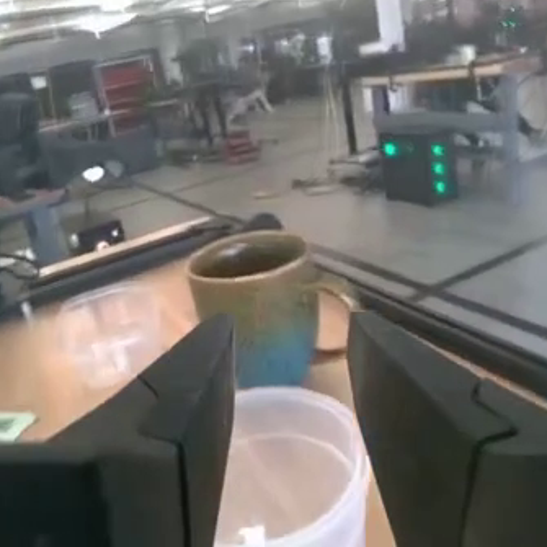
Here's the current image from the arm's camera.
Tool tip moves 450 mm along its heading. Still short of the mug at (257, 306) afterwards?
Nope

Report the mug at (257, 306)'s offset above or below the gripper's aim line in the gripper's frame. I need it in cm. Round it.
Down 12 cm

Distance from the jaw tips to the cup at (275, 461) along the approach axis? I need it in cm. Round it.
14 cm

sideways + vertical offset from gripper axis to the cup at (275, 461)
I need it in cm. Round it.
Right 1 cm, down 16 cm

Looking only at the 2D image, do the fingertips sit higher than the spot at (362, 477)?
Yep

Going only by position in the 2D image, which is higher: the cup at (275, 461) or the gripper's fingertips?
The gripper's fingertips

